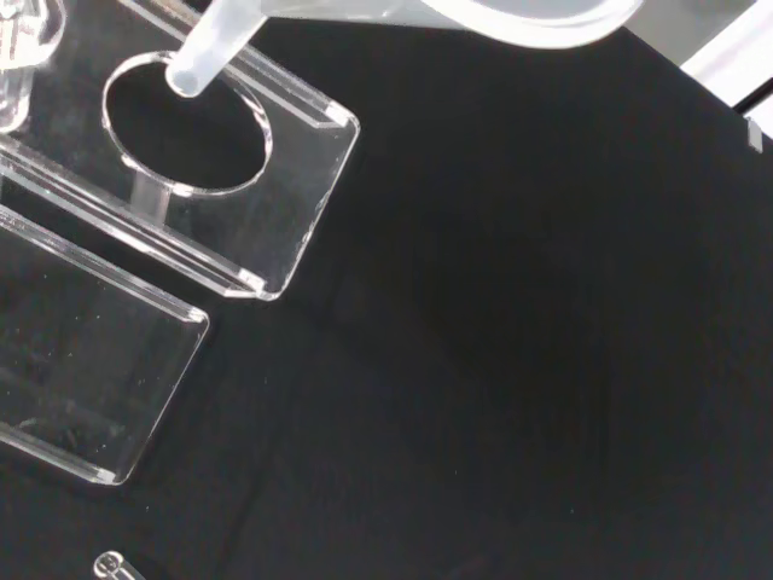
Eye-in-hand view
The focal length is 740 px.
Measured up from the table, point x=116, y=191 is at 7.4 inches.
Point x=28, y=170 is 7.2 inches above the table.
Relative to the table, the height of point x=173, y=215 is 7.4 inches.
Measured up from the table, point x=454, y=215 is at 0.0 inches.
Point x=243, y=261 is 7.4 inches above the table.
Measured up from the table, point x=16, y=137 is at 7.4 inches.
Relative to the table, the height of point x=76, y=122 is 7.4 inches.
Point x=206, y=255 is 7.3 inches above the table.
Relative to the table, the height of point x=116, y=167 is 7.4 inches.
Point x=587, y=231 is 0.0 inches above the table.
